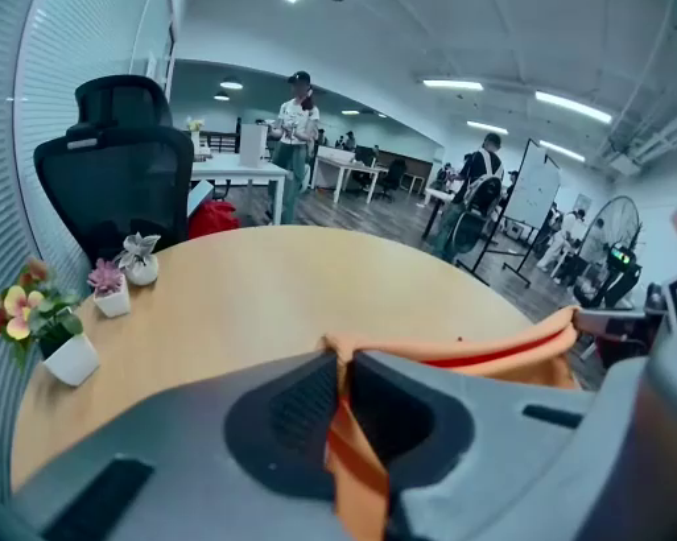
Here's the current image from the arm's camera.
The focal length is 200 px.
distance from camera to the surface at column 218, row 222 (cm)? Roughly is fine.
68 cm

Where along the depth axis is the surface at column 461, row 280, counting from the camera (cm)? Roughly is fine.
52 cm

Work out how far the surface at column 511, row 322 is from the camera's viewpoint. Measure in cm. Roughly is fine.
39 cm

i need the depth for the surface at column 455, row 286
Measure in cm. Roughly is fine.
49 cm

The surface at column 490, row 272 or the surface at column 329, row 232, farther from camera?
the surface at column 490, row 272

How far from the camera would you say the surface at column 401, row 110 is (cm)? Roughly is fine.
380 cm

Please compute the straight-line distance between the surface at column 329, row 232 and the surface at column 461, row 280. Measure in cm. Roughly is fine.
43 cm

What's the distance between the surface at column 401, row 110 and the surface at column 511, row 322 (cm)? Roughly is fine.
538 cm

